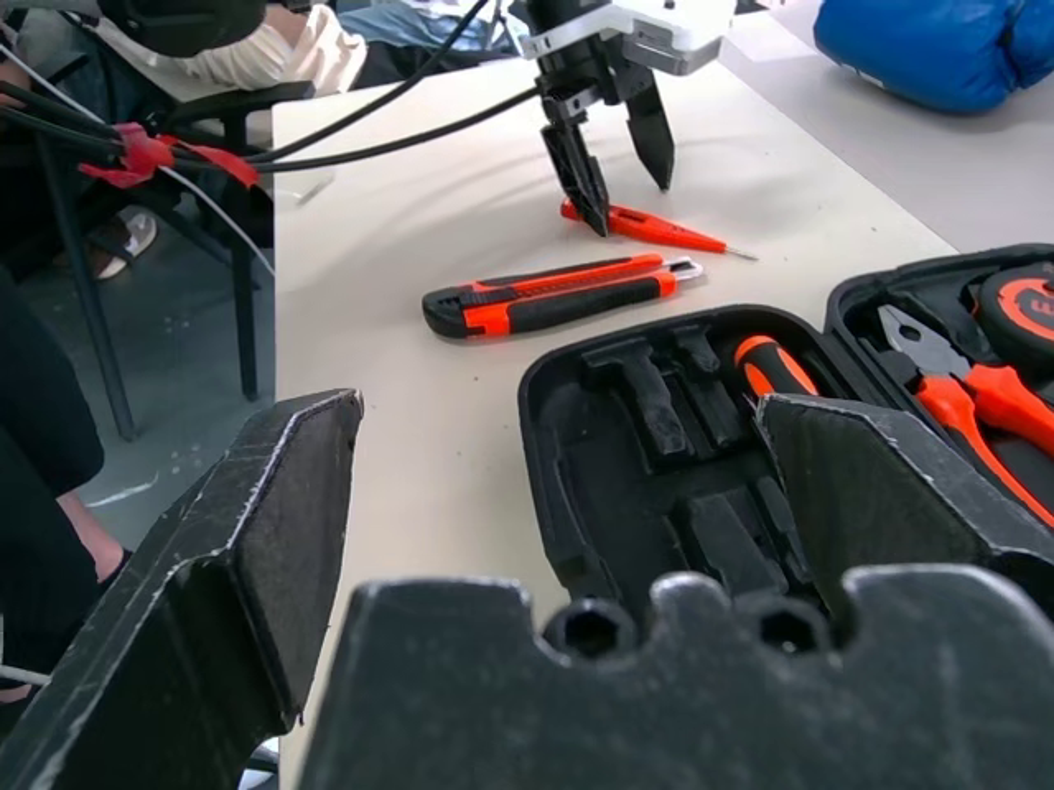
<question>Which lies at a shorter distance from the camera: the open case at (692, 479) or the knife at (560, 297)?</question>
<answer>the open case</answer>
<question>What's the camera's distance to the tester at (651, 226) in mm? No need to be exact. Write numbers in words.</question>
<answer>three hundred ninety-five millimetres</answer>
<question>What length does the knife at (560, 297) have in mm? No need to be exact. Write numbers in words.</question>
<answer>one hundred fifty-three millimetres</answer>
